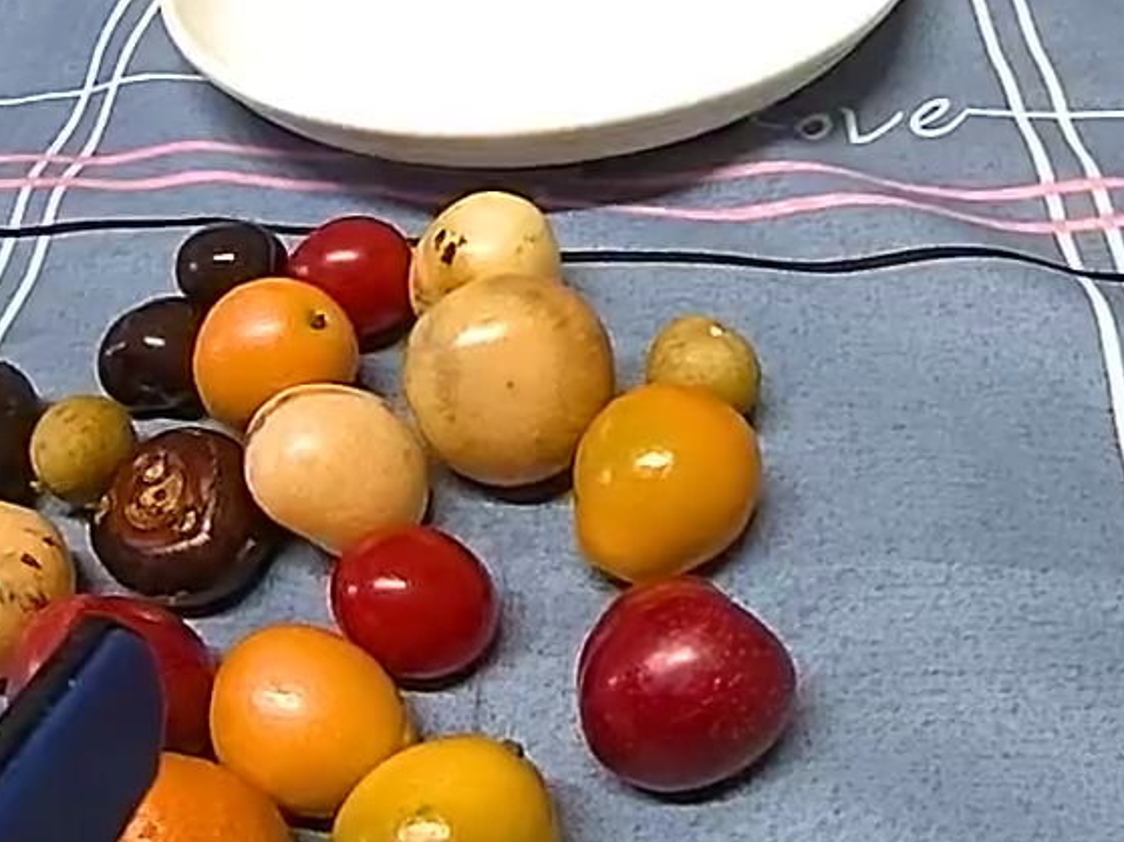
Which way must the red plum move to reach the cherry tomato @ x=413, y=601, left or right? Left
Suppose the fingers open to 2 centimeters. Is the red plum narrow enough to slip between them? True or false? False
